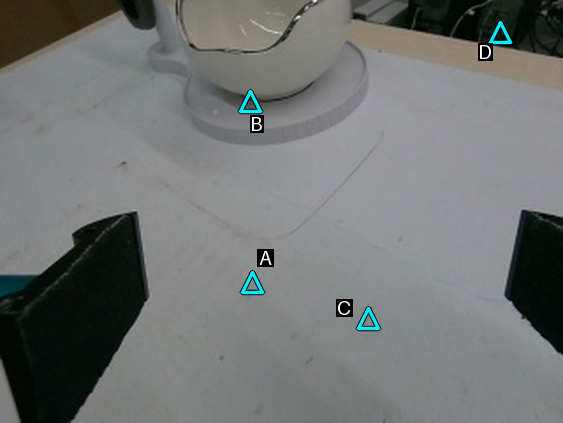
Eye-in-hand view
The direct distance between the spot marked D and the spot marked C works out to 170.8 cm.
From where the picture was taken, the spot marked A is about 22.0 cm away.
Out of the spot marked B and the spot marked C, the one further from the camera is the spot marked B.
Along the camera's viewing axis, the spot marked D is 148.8 cm out.
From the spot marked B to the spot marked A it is 16.7 cm.
